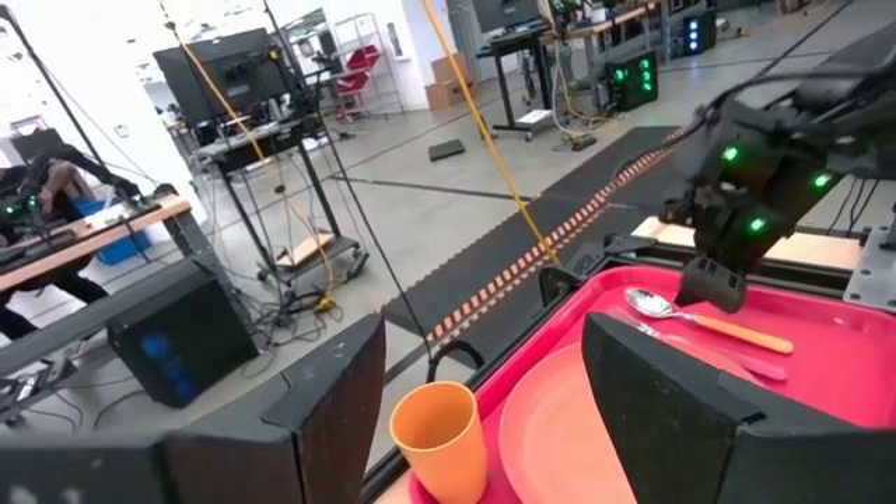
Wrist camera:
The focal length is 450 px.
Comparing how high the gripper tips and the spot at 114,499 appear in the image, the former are higher.
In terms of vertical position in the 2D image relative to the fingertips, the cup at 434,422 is further down.
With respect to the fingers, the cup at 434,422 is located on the left.
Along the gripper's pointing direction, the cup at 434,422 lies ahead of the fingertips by 0.249 meters.
